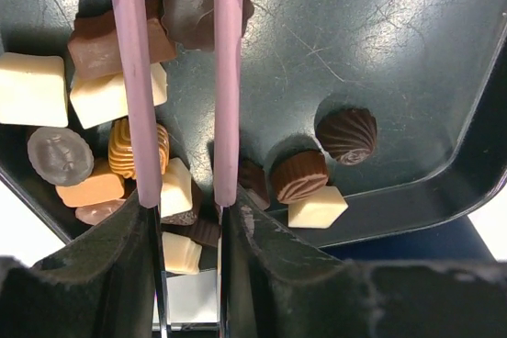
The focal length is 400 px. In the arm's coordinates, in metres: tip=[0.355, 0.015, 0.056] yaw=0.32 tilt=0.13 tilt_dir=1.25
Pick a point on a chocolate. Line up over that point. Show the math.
Chocolate: at (347, 129)
Spot straight below the gripper: (182, 102)
Gap right in the picture ≈ 0.078 m
Gap up in the picture ≈ -0.015 m
Picture right, in the arm's axes = (cos(yaw), sin(yaw)) = (cos(0.32), sin(0.32)) = (0.949, 0.315)
Picture up, in the arm's axes = (-sin(yaw), cos(yaw)) = (-0.315, 0.949)
Move = gap right × picture right + gap up × picture up = 0.078 × (0.949, 0.315) + (-0.015) × (-0.315, 0.949) = (0.079, 0.010) m
Goal = tip + move = (0.355, 0.015) + (0.079, 0.010) = (0.434, 0.025) m
Distance to move = √(0.079² + 0.010²) = 0.080 m
Lined up before moving (within 0.02 m)? 0.080 ≥ 0.02, so no
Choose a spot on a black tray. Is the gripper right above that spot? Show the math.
Black tray: at (414, 22)
Spot straight below the gripper: (182, 102)
Gap right in the picture ≈ 0.095 m
Gap up in the picture ≈ 0.037 m
Picture right, in the arm's axes = (cos(yaw), sin(yaw)) = (cos(0.32), sin(0.32)) = (0.949, 0.315)
Picture up, in the arm's axes = (-sin(yaw), cos(yaw)) = (-0.315, 0.949)
Move = gap right × picture right + gap up × picture up = 0.095 × (0.949, 0.315) + 0.037 × (-0.315, 0.949) = (0.079, 0.065) m
Goal = tip + move = (0.355, 0.015) + (0.079, 0.065) = (0.434, 0.080) m
Distance to move = √(0.079² + 0.065²) = 0.102 m
Lined up (within 0.02 m)? 0.102 ≥ 0.02, so no
